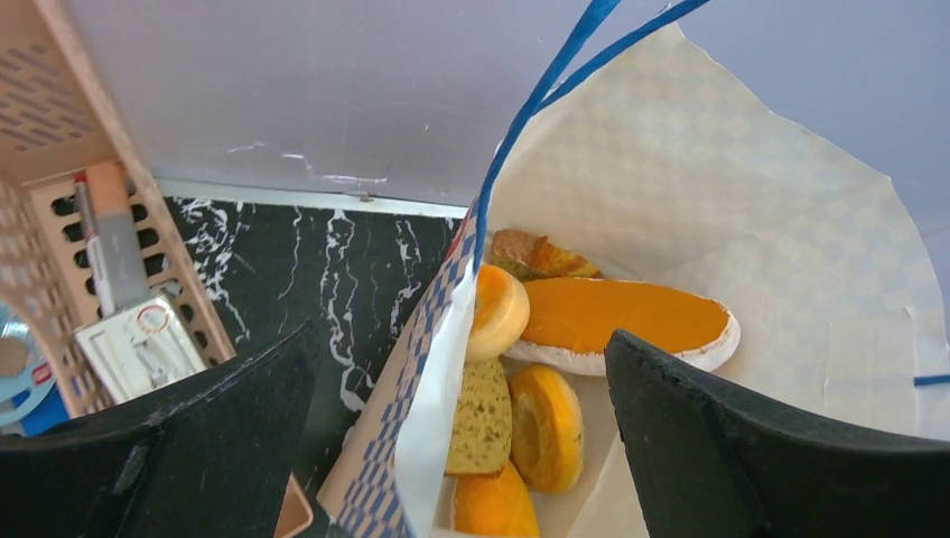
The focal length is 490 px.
Given the orange fake bread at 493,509 and the bag at 651,168, the object closer to the gripper's fingertips is the bag.
The correct sideways move for the gripper to avoid the orange slotted organiser at 64,133 is to the right.
